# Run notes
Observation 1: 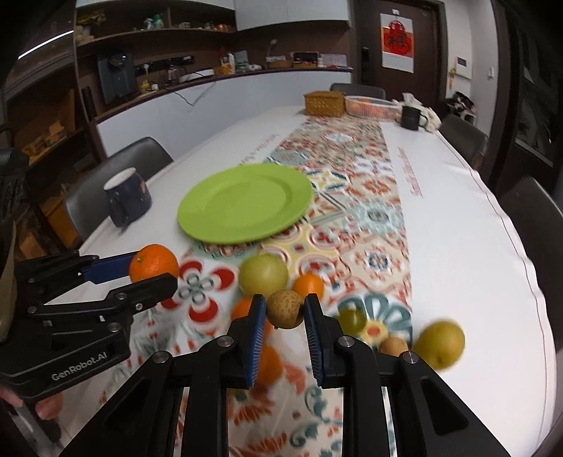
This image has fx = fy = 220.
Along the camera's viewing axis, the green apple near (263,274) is 19 centimeters out.
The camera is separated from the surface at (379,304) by 20 centimeters.
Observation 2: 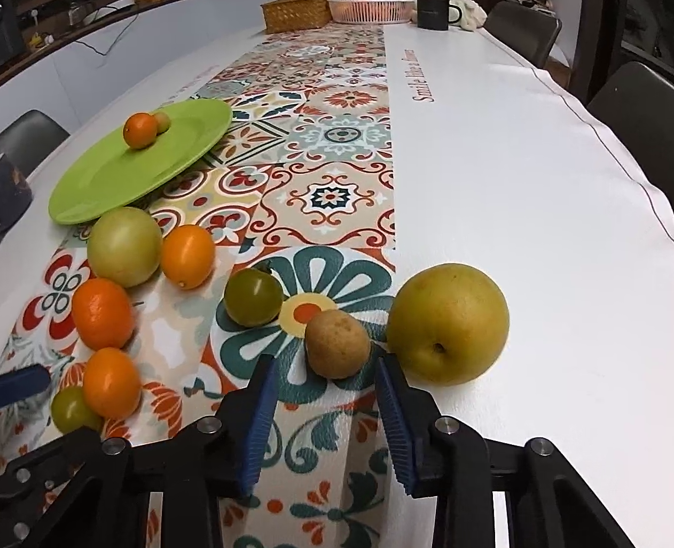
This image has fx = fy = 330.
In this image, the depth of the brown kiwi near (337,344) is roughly 12 centimeters.
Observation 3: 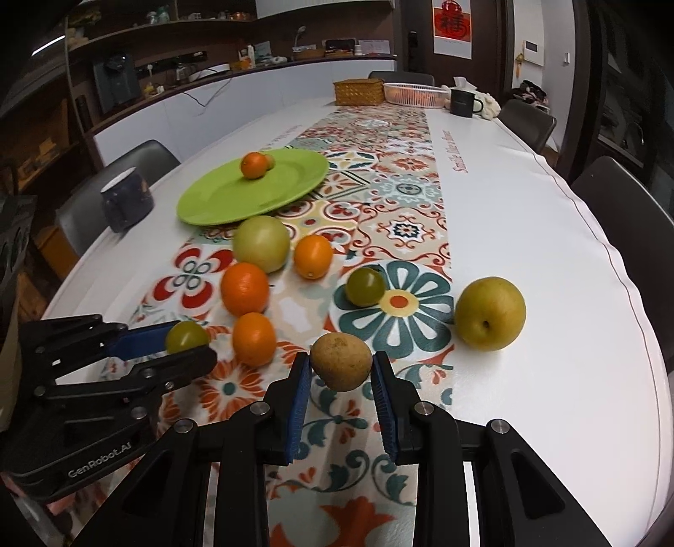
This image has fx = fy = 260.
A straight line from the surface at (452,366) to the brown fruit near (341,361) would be 9 centimeters long.
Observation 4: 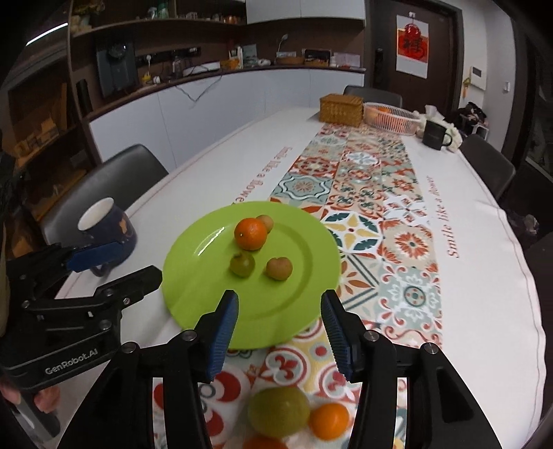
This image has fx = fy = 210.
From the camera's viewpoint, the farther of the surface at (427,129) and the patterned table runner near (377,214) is the surface at (427,129).
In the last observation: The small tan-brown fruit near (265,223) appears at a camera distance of 28 centimeters.
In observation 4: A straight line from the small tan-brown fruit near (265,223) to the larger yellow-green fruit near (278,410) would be 22 centimeters long.
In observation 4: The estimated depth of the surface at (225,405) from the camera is 15 centimeters.
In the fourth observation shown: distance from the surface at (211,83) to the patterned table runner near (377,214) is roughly 129 centimeters
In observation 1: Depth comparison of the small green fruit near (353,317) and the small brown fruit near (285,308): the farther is the small green fruit.
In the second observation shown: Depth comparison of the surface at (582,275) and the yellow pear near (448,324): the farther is the surface at (582,275).
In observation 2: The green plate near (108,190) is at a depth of 25 centimeters.
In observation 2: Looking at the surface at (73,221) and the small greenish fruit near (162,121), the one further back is the small greenish fruit near (162,121).
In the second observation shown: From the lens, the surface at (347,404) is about 13 centimeters away.
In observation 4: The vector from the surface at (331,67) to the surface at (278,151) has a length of 147 centimeters.
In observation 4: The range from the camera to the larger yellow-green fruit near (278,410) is 11 centimeters.
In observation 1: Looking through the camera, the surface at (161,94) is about 82 centimeters away.
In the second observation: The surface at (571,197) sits 21 centimeters from the camera.
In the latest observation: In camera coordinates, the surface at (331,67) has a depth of 129 centimeters.
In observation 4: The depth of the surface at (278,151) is 51 centimeters.
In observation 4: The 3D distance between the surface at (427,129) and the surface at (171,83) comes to 117 centimeters.
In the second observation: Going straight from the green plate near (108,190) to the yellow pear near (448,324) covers 31 centimeters.
